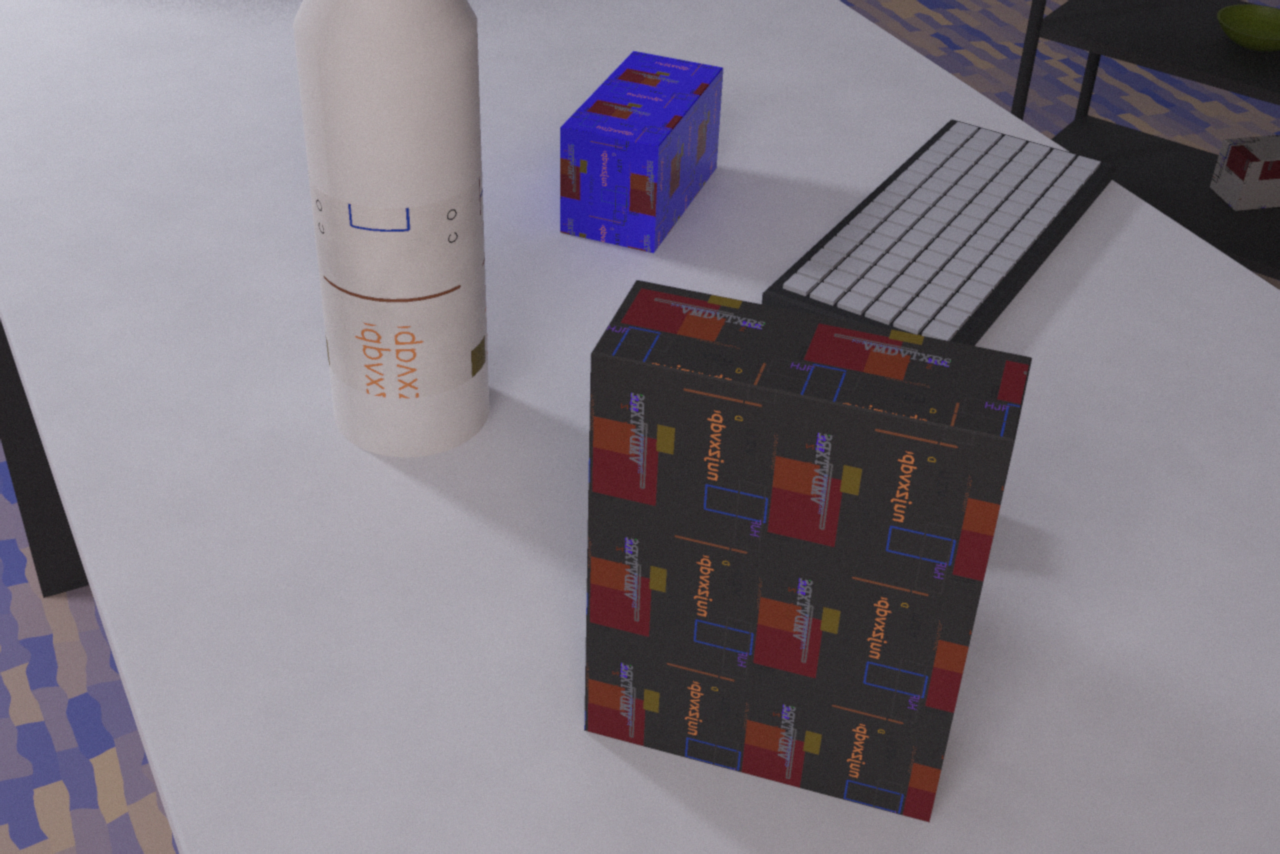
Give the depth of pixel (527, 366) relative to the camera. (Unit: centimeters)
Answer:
about 93.2 centimeters
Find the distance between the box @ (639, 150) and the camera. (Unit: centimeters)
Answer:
about 100.0 centimeters
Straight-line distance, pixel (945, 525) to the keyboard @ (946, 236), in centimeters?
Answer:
about 49.9 centimeters
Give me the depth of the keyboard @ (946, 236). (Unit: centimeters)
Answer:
about 103.8 centimeters
